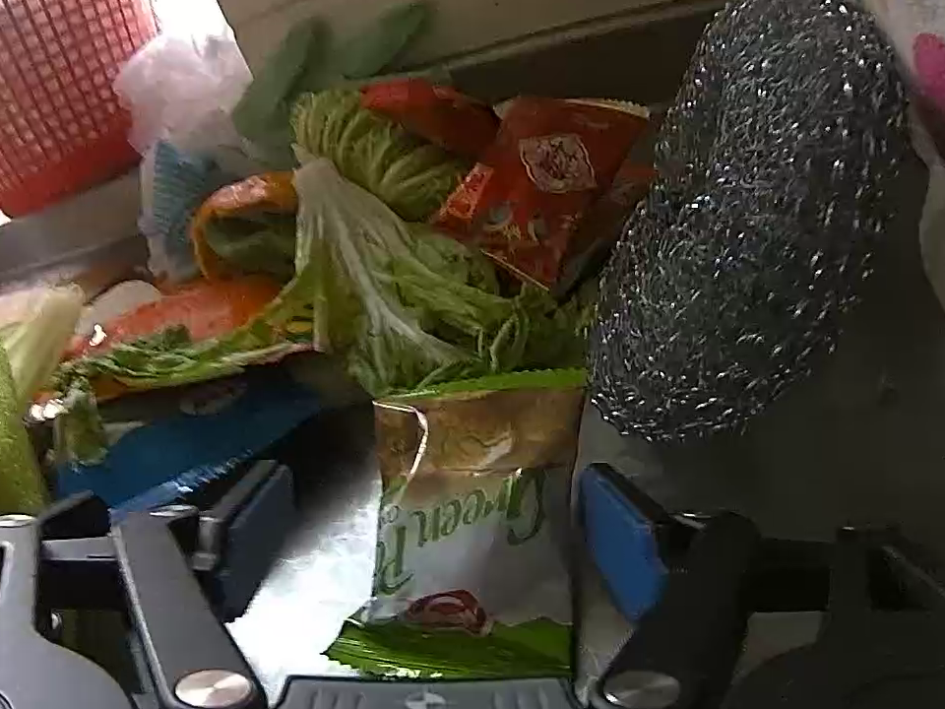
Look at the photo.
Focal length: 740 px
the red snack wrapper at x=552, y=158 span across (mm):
38
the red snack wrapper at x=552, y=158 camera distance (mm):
222
